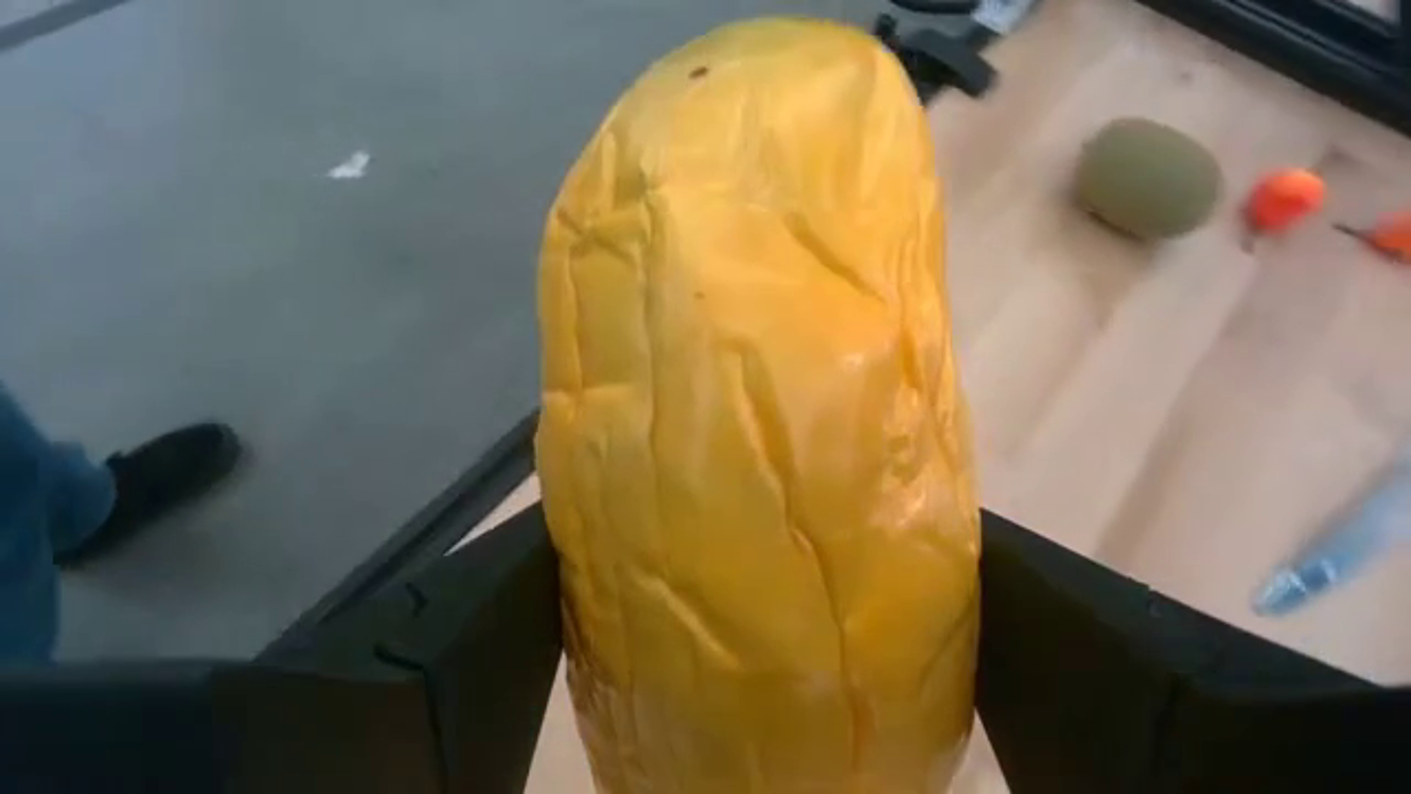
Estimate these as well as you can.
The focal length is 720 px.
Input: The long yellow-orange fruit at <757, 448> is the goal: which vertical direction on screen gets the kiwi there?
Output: Down.
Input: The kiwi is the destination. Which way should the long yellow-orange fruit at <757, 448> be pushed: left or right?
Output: Right.
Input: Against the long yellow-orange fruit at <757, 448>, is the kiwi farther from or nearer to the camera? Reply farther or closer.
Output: Farther.
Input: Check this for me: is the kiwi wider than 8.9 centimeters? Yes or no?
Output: No.
